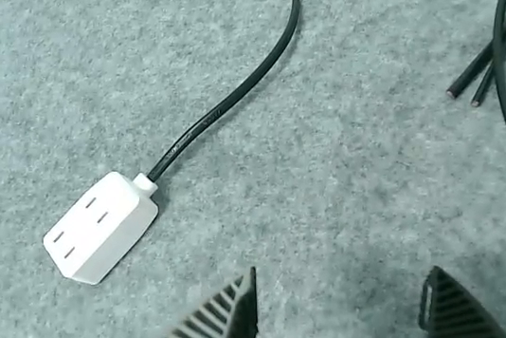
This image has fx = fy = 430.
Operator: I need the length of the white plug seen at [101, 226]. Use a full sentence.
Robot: The longest measurement of the white plug seen at [101, 226] is around 5.7 centimeters.
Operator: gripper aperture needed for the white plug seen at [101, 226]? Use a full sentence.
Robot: The estimated width of the white plug seen at [101, 226] is 3.3 centimeters.
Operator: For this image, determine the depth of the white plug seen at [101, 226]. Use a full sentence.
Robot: In this image, the depth of the white plug seen at [101, 226] is roughly 19.5 centimeters.
